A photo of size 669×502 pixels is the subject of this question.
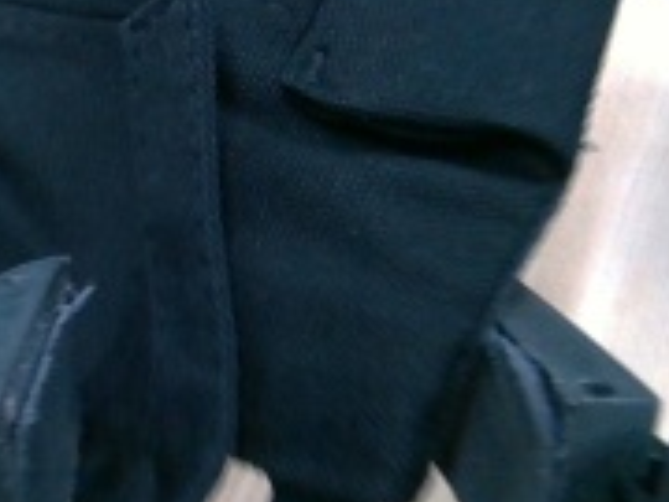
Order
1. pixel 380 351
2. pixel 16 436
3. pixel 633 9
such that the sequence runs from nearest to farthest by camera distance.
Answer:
pixel 16 436, pixel 380 351, pixel 633 9

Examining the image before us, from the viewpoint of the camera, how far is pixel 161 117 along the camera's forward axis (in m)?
0.11

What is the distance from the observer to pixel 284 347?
0.10m

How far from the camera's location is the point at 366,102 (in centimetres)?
9.9

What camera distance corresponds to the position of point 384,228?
0.10 meters

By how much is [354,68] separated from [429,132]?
0.01 m

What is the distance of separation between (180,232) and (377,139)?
0.03 metres

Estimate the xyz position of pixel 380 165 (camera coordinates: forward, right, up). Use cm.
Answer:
(9.9, 0.5, 1.0)

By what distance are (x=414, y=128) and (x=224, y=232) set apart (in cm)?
2.6

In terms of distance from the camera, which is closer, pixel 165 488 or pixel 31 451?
pixel 31 451

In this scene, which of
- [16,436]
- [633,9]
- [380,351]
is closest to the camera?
[16,436]

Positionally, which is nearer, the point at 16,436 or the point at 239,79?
the point at 16,436

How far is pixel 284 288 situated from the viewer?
98mm

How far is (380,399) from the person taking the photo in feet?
0.31

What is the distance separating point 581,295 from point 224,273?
0.17 meters

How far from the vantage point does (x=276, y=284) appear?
0.10 meters

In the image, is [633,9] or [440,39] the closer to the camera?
[440,39]

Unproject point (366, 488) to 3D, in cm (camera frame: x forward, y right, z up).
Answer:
(9.5, 0.3, -2.7)

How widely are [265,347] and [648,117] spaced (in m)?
0.24

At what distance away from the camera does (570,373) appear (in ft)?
0.26

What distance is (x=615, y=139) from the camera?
294 mm

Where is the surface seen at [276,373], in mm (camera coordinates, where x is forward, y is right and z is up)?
(98, -7, -15)
